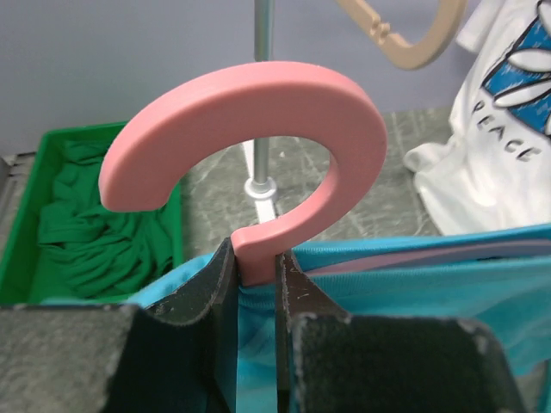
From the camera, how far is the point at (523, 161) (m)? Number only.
0.554
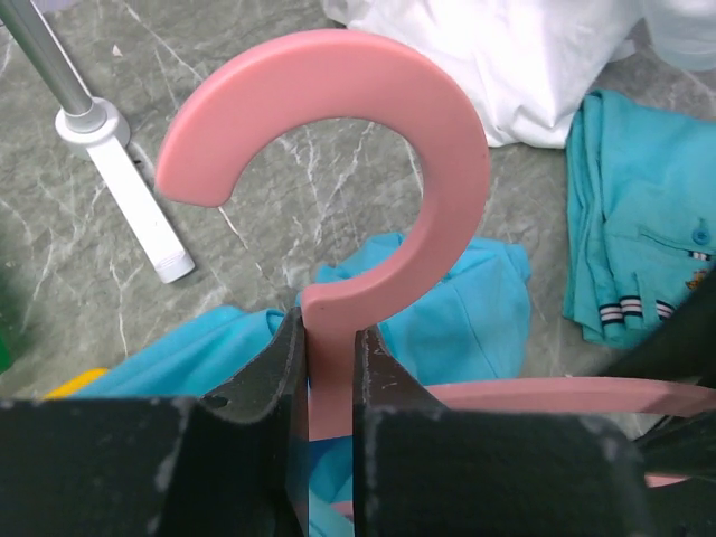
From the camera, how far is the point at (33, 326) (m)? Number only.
0.364
